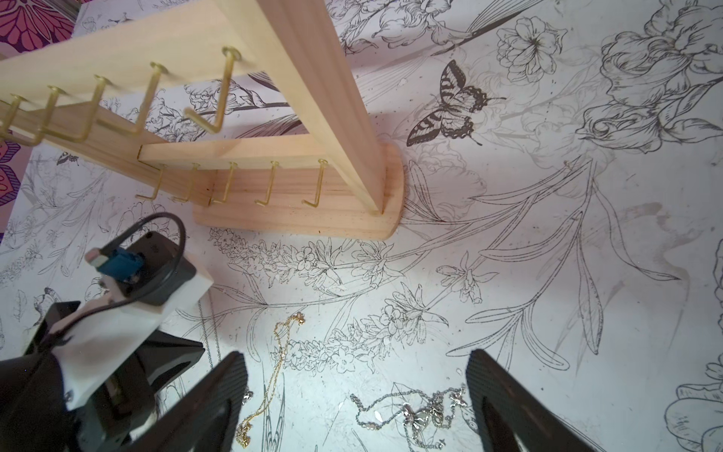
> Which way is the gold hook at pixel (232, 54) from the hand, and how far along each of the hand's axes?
left: 2.2 inches / up: 3.9 inches / forward: 2.6 inches
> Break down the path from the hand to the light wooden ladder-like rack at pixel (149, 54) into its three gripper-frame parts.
left: 3.9 inches / up: 4.0 inches / forward: 3.1 inches
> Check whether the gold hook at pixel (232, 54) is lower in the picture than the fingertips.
no
